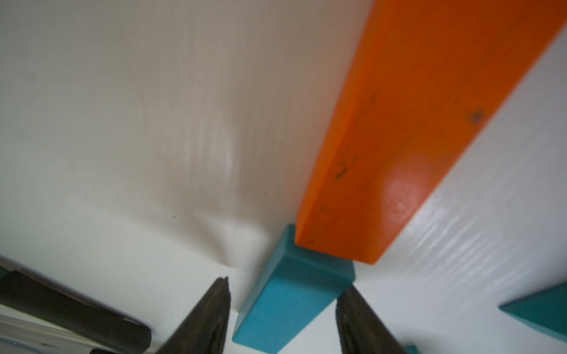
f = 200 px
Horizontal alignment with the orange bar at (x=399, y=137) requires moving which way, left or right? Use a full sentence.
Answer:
With respect to the fingers, the orange bar at (x=399, y=137) is located on the right.
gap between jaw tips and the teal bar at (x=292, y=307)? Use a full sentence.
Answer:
From the end effector fingertips to the teal bar at (x=292, y=307) it is 9 millimeters.
